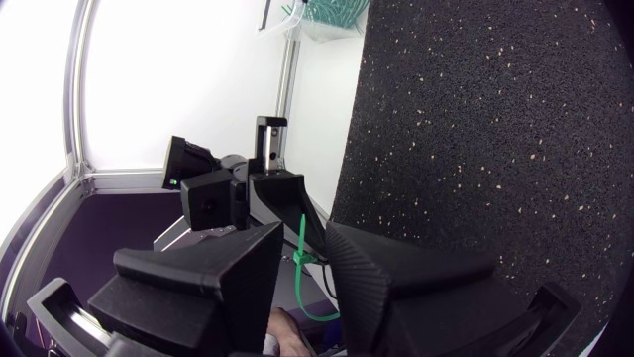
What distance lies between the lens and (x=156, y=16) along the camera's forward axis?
0.462 metres

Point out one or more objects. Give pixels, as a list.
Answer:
- tie [299,254]

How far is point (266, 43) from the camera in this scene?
0.670 meters

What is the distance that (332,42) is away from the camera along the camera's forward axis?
513mm

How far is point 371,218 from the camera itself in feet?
1.323

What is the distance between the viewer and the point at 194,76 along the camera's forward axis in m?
0.612

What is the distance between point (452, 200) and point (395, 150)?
12.8 cm

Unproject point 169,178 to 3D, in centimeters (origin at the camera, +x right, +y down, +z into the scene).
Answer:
(-15.7, 1.3, 22.3)

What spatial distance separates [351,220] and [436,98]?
0.972 ft

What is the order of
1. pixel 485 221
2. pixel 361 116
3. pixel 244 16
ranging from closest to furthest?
pixel 485 221
pixel 361 116
pixel 244 16

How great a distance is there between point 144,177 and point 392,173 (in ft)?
2.405

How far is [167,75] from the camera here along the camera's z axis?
0.568m

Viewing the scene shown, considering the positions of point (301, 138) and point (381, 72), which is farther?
point (301, 138)

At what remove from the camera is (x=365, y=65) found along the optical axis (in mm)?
398

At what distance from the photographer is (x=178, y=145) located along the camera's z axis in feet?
0.752

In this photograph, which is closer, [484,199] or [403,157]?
[484,199]

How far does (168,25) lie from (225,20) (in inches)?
7.39

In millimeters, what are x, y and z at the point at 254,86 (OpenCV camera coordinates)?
(-181, -273, 715)
